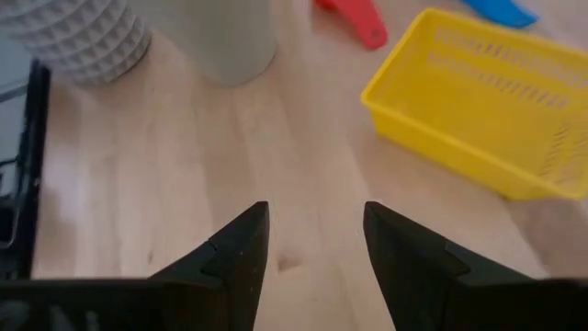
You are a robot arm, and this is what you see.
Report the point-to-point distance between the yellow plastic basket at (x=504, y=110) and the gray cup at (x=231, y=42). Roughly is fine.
Close to 257 mm.
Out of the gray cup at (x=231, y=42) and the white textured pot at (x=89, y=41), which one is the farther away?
The white textured pot is more distant.
